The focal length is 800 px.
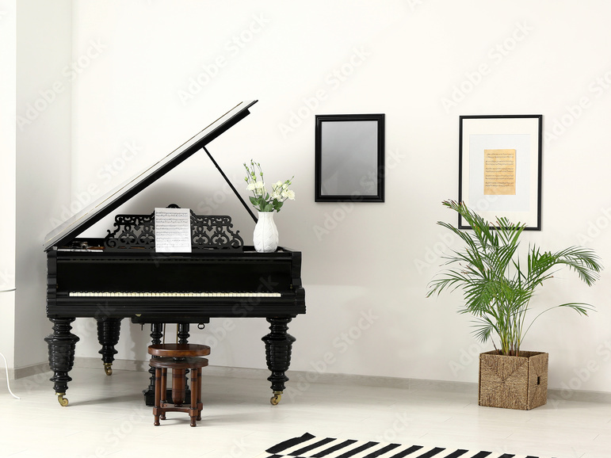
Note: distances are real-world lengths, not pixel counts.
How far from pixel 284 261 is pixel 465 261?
1521mm

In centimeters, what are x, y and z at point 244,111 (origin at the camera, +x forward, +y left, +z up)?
(504, 39, 75)

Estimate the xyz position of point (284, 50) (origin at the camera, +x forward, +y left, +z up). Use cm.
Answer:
(617, 17, 139)

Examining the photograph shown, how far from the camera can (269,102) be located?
20.4ft

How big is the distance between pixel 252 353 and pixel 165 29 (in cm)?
272

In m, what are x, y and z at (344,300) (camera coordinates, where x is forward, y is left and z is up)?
(6.09, -0.29, -0.54)

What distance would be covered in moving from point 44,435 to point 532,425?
2864 millimetres

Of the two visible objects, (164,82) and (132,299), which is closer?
(132,299)

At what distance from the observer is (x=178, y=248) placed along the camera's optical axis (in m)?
5.18

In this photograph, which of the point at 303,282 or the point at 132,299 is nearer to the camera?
the point at 132,299

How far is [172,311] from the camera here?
4.96m

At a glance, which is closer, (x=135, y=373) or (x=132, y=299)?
(x=132, y=299)

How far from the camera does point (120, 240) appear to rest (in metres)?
5.25

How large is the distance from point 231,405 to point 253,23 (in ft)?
9.67

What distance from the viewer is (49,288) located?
16.3 feet

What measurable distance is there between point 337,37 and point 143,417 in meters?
3.11

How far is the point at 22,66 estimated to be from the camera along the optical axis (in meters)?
6.11

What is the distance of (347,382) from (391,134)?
190 cm

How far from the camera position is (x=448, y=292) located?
5.90 m

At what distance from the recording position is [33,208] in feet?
20.4

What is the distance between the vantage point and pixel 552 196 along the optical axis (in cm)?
571
